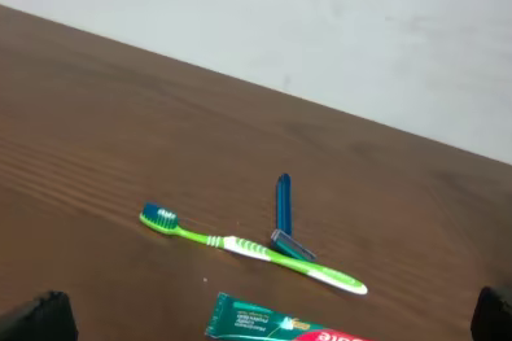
Relative to the gripper, is the toothpaste at <244, 323> on the left?
(1) No
(2) Yes
=> 2
What's the approach-axis offset to the toothpaste at <244, 323> from the fingertips?
(1) 19.5 centimetres
(2) 12.5 centimetres
=> 2
Does the toothbrush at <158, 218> sit on the left-hand side of the gripper in this picture?
(1) Yes
(2) No
=> 1
What forward distance along the gripper's axis separates the fingertips from the toothbrush?
(1) 41.6 centimetres
(2) 20.5 centimetres
=> 2
